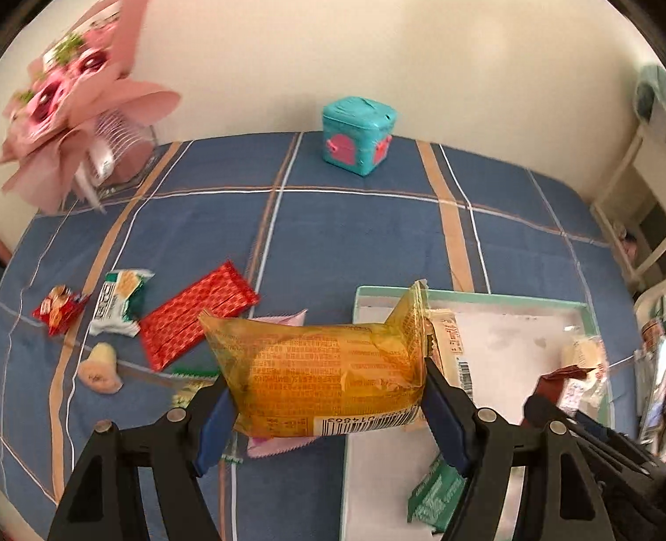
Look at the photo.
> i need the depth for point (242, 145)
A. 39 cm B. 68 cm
A
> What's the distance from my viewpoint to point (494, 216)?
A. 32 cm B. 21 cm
A
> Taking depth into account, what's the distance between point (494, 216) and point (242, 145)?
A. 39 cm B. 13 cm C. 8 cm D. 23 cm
A
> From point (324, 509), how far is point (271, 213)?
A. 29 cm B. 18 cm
A
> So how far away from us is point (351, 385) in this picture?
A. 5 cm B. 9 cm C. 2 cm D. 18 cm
B
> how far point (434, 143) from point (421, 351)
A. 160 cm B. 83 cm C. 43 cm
C
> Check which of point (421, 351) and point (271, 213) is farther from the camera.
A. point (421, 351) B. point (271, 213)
B
